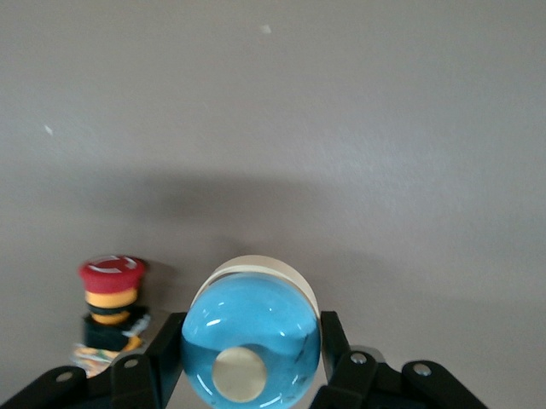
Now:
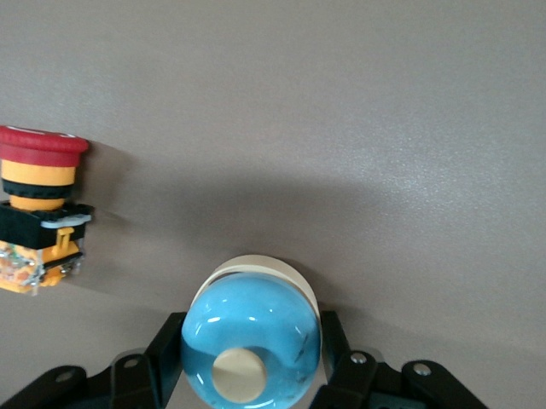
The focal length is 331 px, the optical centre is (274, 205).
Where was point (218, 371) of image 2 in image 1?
moved
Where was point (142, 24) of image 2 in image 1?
[172, 173]
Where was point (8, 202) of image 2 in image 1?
[91, 317]
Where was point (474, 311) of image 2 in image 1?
[424, 351]
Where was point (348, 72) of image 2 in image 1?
[325, 201]
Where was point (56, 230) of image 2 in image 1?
[129, 333]
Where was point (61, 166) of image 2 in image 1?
[128, 290]
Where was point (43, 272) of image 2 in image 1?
hidden
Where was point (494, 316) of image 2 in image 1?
[436, 353]
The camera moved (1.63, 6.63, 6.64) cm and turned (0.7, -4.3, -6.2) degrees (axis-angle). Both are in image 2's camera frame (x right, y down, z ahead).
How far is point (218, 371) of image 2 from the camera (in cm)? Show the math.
In image 1: it moved, so can't triangulate
Depth ≈ 11.6 cm
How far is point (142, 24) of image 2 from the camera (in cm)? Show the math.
In image 1: (172, 173)
Lens distortion: small
Corrected for the turn = (172, 173) rotated by (-0.7, 4.3, 6.2) degrees = (202, 168)
Disparity in y = 168 - 24 = 144 px
Pixels from centre = 168 - 205 = -37 px
Depth = (focal length · move down - pixels from centre · move ahead) / disparity = (331 · 6.63 - (-37) · 6.64) / 144 = (2194.53 - (-245.68)) / 144 = 2440.21 / 144 = 16.9 cm
